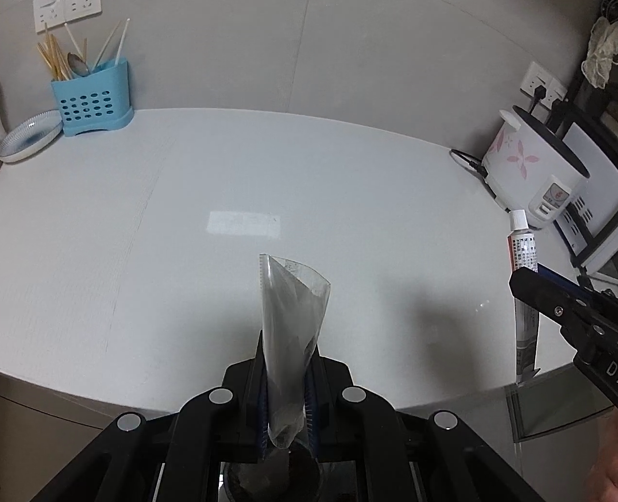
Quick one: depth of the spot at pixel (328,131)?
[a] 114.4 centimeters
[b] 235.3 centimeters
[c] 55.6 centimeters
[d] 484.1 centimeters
c

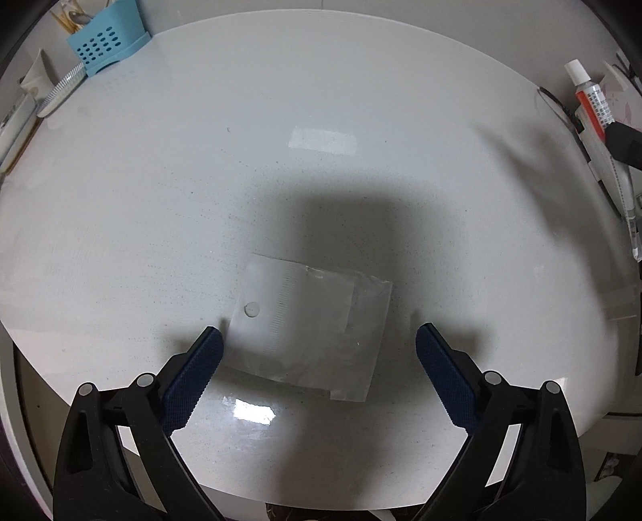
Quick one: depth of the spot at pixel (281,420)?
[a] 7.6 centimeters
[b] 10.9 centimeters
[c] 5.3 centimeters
b

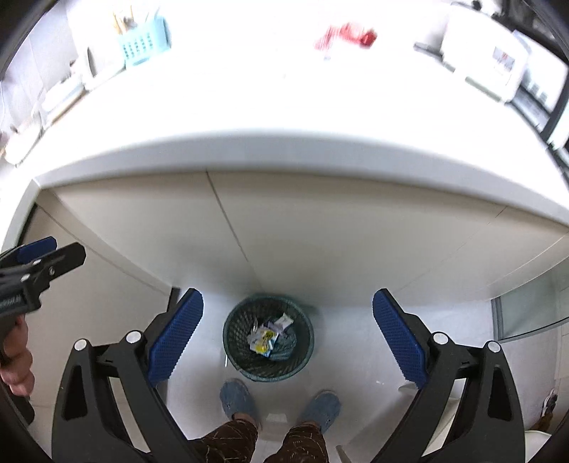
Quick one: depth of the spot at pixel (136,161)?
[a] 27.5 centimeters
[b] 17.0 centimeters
b

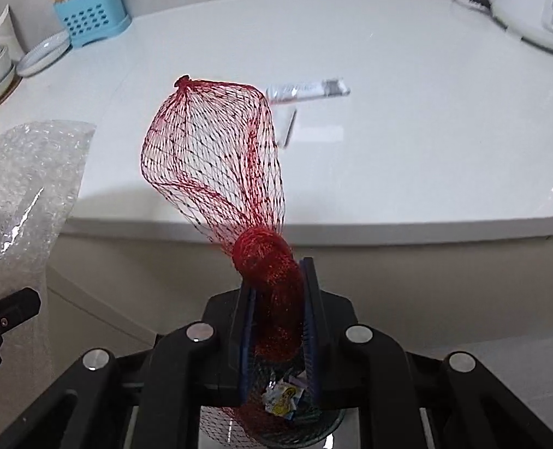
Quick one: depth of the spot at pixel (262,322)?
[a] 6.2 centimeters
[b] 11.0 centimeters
b

